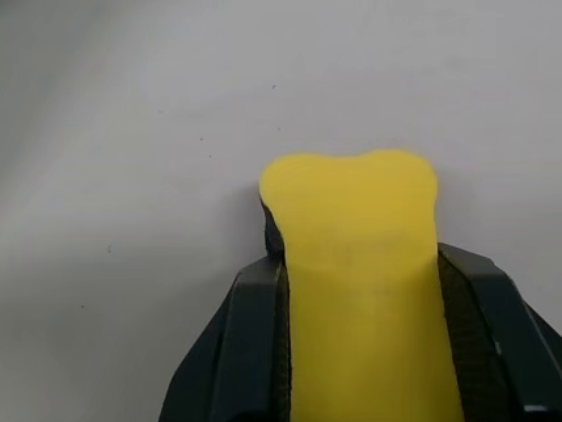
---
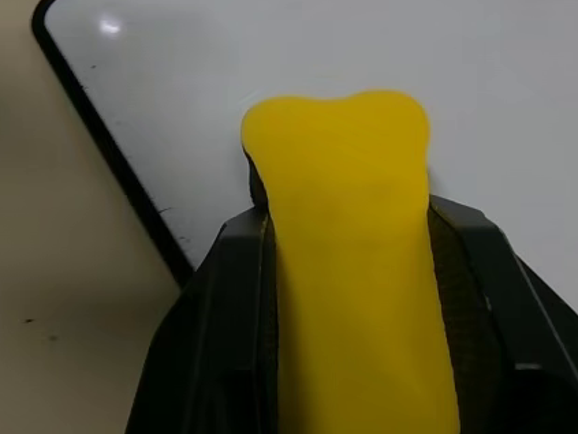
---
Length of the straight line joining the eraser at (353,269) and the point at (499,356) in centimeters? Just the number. 3.2
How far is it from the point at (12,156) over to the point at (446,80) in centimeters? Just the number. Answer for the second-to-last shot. 11.0
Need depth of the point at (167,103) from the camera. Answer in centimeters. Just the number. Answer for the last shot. 11.9
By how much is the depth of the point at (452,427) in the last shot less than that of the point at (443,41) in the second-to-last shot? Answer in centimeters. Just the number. 6.1
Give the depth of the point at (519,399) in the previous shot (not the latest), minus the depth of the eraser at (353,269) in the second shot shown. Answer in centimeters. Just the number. -3.2
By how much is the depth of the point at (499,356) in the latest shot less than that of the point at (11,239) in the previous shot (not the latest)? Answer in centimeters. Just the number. 5.1
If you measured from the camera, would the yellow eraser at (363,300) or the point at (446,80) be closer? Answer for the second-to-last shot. yellow eraser at (363,300)
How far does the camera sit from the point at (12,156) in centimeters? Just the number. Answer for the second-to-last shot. 12.7
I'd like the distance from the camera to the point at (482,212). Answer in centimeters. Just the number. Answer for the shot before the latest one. 11.4
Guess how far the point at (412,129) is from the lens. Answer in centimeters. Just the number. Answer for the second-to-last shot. 12.7
